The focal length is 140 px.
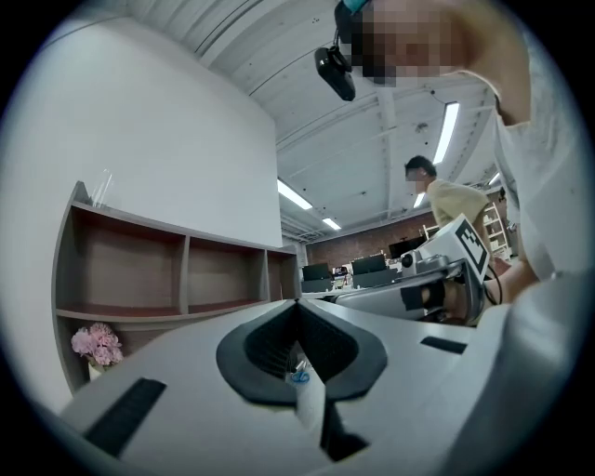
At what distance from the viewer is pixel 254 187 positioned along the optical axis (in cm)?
84.0

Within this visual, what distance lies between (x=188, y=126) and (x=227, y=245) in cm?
64.9

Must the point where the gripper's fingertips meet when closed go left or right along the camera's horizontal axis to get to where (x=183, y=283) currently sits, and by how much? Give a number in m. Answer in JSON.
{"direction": "left", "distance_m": 0.286}

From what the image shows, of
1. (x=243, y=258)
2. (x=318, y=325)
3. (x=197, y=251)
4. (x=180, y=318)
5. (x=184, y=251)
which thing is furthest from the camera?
(x=243, y=258)

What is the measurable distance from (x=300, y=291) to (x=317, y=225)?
4.168 meters

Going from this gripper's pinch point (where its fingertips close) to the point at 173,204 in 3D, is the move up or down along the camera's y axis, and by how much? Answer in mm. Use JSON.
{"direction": "up", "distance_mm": 169}

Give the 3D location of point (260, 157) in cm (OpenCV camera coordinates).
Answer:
(-26.3, -59.4, 97.6)

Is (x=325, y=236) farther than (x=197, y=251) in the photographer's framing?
Yes

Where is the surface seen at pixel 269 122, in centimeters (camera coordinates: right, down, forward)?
(-28.0, -121.9, 125.9)

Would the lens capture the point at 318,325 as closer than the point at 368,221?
Yes

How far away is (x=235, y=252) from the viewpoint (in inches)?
22.35

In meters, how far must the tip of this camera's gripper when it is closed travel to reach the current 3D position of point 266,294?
0.464

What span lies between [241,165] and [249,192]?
0.605 ft

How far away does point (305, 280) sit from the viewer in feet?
9.683

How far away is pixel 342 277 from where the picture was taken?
8.507 ft

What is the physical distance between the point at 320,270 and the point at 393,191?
9.231 ft

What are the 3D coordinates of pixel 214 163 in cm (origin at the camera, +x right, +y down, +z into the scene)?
(-41.1, -36.7, 61.0)

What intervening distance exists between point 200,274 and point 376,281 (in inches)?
99.36

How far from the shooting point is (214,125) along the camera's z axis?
635 millimetres

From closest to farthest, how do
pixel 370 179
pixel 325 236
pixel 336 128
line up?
pixel 336 128, pixel 370 179, pixel 325 236

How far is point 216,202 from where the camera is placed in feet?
1.923

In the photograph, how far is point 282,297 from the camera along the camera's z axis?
0.770m

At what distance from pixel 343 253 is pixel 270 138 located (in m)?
4.161

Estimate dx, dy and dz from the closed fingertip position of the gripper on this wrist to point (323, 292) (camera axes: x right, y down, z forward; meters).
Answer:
(0.558, 1.076, 2.503)

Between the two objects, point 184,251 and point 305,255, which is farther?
point 305,255

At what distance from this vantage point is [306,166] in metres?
2.052

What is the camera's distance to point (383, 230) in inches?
162.59
